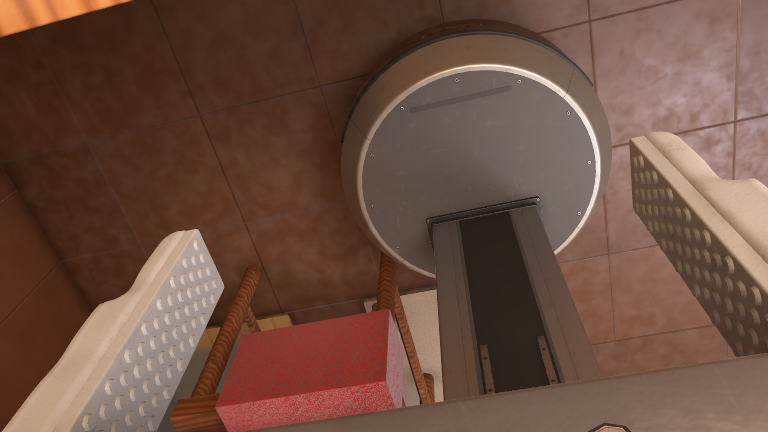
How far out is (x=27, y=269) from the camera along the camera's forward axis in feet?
4.855

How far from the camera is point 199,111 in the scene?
1.376 m

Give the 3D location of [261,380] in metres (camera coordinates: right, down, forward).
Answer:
(-0.228, 0.306, 1.089)

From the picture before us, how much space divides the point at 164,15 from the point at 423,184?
67.9cm

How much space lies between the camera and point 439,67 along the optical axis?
3.481ft

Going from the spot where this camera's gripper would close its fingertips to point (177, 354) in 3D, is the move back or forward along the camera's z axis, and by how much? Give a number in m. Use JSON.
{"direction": "back", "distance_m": 0.020}

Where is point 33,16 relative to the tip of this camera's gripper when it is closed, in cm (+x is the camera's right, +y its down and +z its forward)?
(-26.3, -14.7, 27.5)

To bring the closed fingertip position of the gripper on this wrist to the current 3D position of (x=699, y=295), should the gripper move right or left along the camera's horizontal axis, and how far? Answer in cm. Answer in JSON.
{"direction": "right", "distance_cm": 5.4}

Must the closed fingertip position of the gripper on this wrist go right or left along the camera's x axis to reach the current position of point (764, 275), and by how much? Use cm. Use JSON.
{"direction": "right", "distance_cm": 5.1}

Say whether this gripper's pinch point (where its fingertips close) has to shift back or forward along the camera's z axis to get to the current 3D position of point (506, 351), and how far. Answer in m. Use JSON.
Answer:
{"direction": "forward", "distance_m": 0.676}

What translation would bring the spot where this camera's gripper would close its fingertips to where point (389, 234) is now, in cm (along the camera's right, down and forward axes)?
(0.5, 3.8, 106.9)

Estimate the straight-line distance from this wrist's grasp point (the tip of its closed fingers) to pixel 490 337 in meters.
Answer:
0.746

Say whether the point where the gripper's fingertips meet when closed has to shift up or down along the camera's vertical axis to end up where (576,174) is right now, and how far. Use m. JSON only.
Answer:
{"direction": "up", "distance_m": 0.081}

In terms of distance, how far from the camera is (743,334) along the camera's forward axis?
0.314ft

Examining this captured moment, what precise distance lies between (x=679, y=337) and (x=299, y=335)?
1107 mm

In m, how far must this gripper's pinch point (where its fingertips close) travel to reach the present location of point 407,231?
1.065

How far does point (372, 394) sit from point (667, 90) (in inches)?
36.50

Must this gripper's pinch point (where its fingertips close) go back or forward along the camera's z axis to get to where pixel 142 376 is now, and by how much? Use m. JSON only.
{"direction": "back", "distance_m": 0.034}

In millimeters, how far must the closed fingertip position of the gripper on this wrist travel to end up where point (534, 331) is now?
747

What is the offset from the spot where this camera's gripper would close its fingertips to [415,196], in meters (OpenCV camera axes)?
(0.057, -0.040, 1.024)
